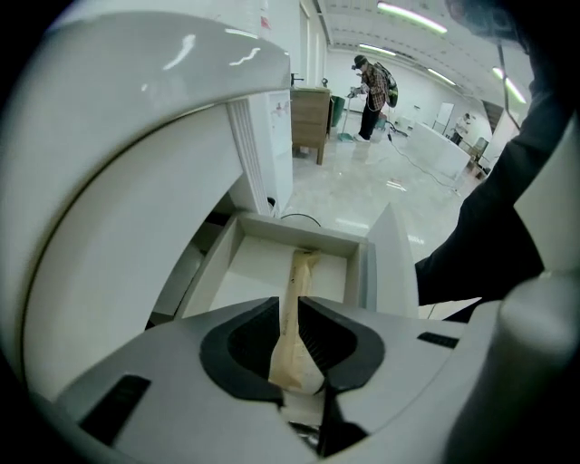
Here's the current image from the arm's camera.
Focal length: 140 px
### How far is the drawer @ column 243, row 264 away from the spot at column 388, row 191?
Looks like 1.518 m.

### How far is the spot at column 253, row 252 away from the spot at column 391, row 224?
Looks like 0.224 m.

### How far is the spot at column 280, row 119 away from the spot at column 209, row 237?
Looks like 0.665 m.

### How far is the spot at column 258, row 302 away from the spot at column 396, row 179?
Looks like 1.902 m.

